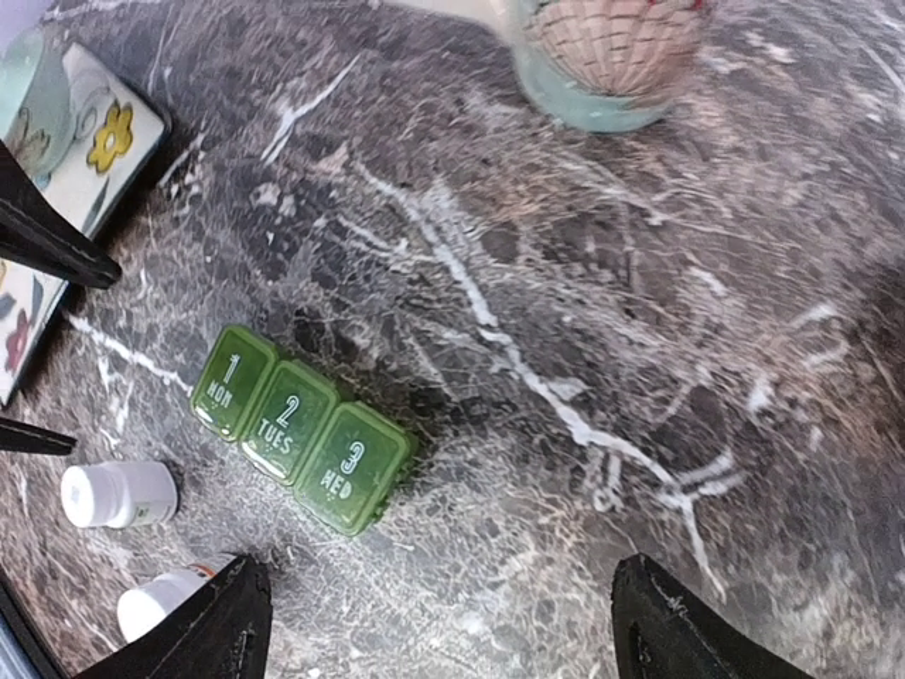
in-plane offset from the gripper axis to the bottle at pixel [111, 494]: 13.3 cm to the left, 3.7 cm down
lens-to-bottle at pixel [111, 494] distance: 15.9 cm
